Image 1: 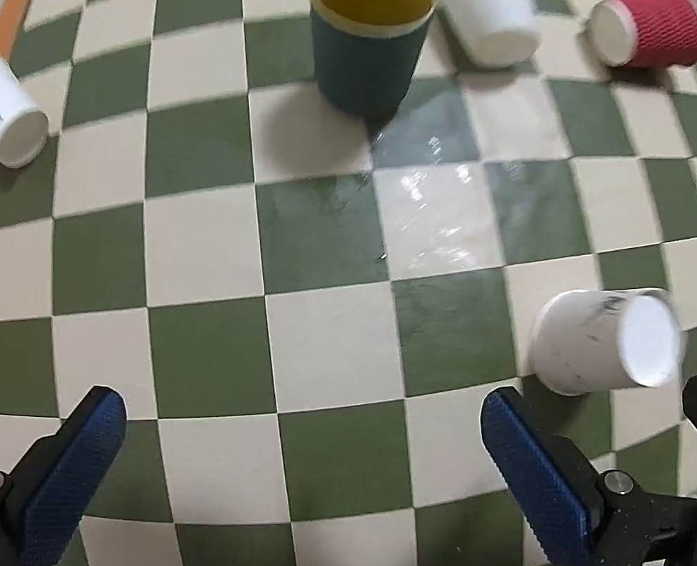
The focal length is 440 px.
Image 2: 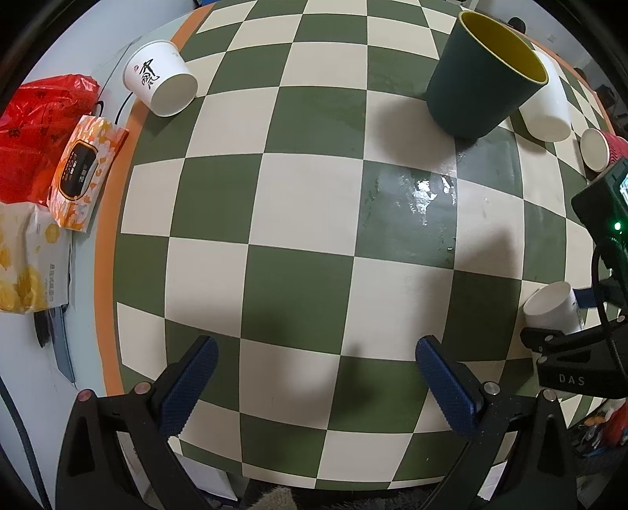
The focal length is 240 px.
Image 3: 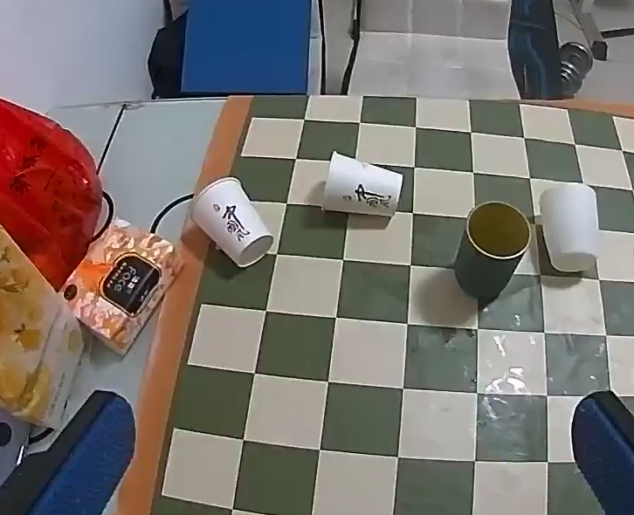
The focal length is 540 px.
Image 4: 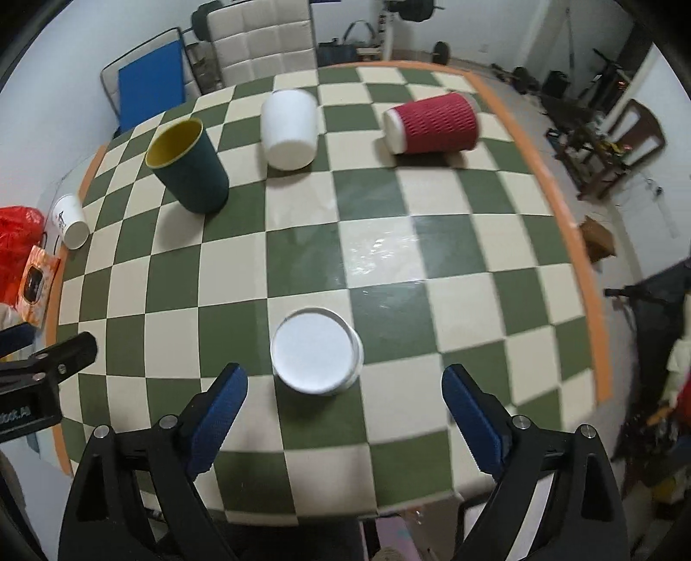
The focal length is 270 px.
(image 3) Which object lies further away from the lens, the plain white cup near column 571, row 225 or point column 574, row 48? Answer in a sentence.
I'd go with point column 574, row 48.
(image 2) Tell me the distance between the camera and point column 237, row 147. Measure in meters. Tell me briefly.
0.183 meters or so.
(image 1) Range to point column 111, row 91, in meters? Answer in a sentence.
The camera is 0.293 meters from point column 111, row 91.
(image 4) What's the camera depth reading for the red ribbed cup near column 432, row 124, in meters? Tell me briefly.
Close to 0.255 meters.
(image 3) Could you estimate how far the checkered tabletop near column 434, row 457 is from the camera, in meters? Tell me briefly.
0.522 meters, roughly.
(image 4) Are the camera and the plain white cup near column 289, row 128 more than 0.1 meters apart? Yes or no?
Yes
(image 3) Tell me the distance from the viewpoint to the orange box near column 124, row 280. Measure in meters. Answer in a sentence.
Its depth is about 0.592 meters.
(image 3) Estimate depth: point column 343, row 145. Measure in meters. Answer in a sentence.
I'd estimate 0.745 meters.
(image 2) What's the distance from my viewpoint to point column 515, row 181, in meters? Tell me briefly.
Estimated at 0.161 meters.
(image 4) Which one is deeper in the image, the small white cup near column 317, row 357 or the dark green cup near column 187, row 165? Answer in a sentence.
I think the dark green cup.
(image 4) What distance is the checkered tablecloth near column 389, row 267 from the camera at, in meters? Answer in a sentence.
That's 0.270 meters.
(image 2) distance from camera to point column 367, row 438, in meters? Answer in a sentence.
I'd estimate 0.174 meters.
